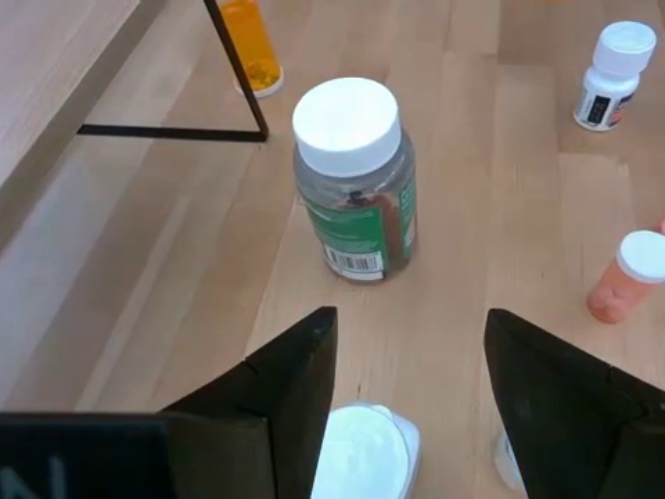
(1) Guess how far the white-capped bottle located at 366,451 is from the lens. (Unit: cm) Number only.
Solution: 16.3
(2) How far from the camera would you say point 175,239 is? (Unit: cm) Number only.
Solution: 35.0
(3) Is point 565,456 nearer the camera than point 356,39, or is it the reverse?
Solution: point 565,456
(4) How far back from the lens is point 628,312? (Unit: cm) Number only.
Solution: 24.0
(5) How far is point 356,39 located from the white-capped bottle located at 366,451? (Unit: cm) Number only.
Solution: 41.8
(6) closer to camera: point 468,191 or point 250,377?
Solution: point 250,377
